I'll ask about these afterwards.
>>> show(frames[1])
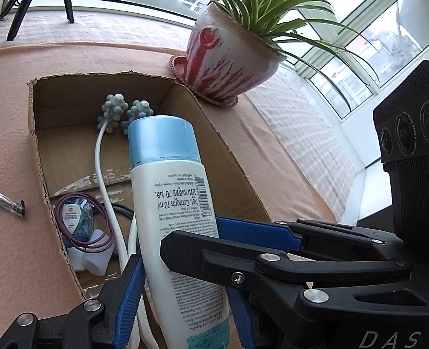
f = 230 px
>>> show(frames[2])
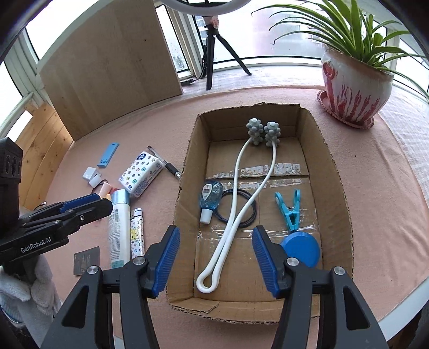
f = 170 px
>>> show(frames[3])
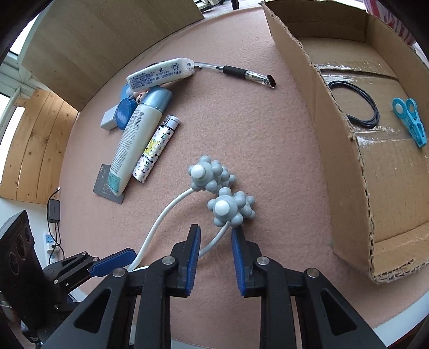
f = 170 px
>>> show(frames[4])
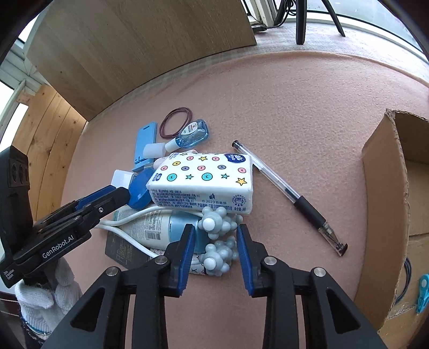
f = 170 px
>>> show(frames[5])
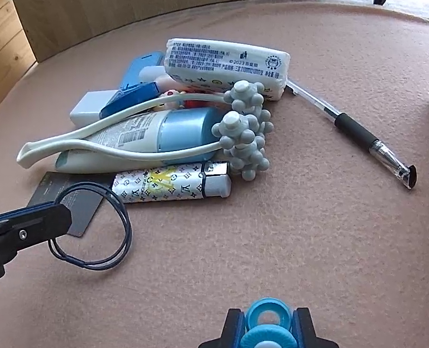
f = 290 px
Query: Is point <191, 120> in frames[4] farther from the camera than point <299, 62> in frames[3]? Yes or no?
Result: yes
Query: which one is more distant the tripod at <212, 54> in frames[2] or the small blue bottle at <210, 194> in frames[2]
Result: the tripod
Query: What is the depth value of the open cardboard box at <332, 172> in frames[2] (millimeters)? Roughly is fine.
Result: 149 mm
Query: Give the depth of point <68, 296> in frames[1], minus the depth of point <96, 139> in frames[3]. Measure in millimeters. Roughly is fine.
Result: -143 mm
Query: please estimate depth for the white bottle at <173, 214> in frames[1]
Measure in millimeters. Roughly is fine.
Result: 111 mm
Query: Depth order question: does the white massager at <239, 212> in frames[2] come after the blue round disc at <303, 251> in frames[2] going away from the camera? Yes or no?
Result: yes
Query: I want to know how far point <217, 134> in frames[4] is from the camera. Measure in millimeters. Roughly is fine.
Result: 181 mm
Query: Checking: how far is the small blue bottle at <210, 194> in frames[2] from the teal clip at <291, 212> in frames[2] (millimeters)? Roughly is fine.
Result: 102 mm
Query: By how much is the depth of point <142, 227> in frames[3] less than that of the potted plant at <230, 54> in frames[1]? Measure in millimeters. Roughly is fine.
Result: 145 mm
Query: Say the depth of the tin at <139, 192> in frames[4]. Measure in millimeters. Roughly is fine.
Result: 160 mm
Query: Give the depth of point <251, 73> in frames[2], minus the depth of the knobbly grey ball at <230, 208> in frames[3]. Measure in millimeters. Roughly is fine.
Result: 337 mm
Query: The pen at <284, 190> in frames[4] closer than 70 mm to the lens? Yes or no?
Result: no
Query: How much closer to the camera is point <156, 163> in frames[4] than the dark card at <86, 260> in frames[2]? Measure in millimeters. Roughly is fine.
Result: 41 mm
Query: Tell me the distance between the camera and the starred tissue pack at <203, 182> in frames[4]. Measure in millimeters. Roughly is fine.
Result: 110 mm
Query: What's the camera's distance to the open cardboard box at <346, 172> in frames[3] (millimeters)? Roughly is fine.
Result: 60 mm
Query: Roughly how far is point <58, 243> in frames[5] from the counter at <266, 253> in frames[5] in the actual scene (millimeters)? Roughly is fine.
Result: 154 mm
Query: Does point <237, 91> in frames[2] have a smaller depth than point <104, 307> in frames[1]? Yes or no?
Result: no
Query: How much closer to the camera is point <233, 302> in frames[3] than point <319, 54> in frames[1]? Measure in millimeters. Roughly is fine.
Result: 1178 mm
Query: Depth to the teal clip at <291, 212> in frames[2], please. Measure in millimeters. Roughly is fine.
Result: 179 mm
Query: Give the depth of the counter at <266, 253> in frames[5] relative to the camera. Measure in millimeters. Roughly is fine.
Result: 144 mm
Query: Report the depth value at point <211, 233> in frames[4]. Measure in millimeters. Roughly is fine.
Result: 110 mm
